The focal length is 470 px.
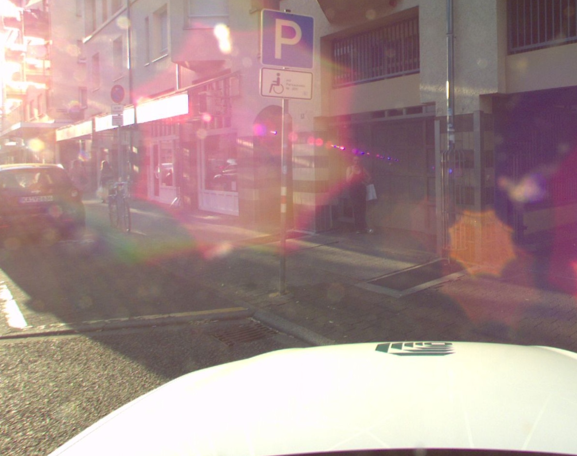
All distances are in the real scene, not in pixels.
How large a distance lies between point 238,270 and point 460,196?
10.8 ft

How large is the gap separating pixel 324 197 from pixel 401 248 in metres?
2.58

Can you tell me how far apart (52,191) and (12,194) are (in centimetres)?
62

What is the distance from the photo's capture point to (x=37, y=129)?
33874mm

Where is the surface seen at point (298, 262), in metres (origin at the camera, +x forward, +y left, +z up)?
(7.26, -0.22, -0.49)

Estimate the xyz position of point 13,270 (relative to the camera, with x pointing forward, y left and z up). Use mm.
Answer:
(8396, 3901, -532)

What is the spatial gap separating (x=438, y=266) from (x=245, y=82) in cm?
716

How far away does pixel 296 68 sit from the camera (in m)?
5.29

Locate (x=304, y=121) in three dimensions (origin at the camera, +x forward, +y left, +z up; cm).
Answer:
(960, -36, 213)

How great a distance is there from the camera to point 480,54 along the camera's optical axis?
5.72 meters

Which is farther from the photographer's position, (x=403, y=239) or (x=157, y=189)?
(x=157, y=189)

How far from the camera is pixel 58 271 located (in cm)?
815

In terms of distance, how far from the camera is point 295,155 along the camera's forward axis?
32.6 feet

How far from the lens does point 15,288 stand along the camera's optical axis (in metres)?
7.21

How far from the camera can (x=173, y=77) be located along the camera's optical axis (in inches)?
608

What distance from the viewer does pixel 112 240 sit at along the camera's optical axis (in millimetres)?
10663

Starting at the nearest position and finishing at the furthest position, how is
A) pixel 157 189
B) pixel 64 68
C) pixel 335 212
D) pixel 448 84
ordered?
pixel 448 84 → pixel 335 212 → pixel 157 189 → pixel 64 68

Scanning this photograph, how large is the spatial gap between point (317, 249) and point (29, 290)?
12.4 feet

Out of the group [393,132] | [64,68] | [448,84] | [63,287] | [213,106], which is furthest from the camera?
[64,68]

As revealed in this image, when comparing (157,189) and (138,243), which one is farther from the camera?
(157,189)

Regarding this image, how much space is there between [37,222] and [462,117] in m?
8.47

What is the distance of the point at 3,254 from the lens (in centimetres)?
982

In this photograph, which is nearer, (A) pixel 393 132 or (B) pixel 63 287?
(B) pixel 63 287
